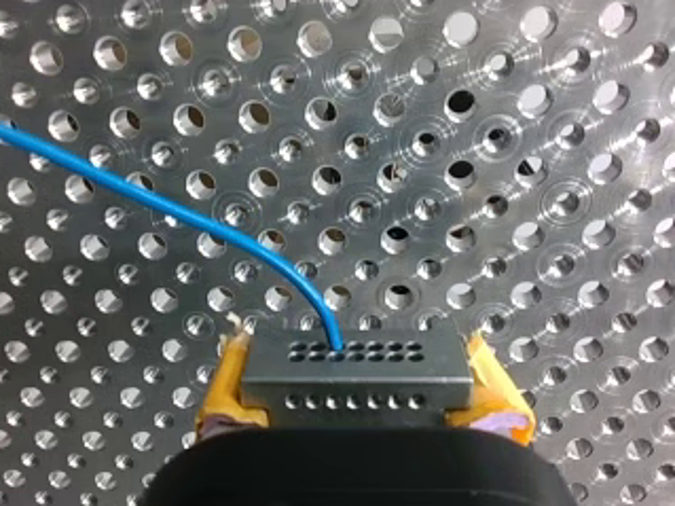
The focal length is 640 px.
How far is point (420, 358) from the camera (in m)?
0.119
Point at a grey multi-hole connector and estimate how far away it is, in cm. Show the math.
Pixel: (396, 380)
Opposite edges: (244, 376), (470, 379)
Size in the image = √((470 − 244)² + (379 − 376)²) = 226 px
Physical size ≈ 4.0 cm
Depth = focal length × physical size ÷ size in the image = 640 × 4.0 ÷ 226 = 11.3 cm
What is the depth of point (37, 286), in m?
0.222
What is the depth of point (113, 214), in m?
0.209
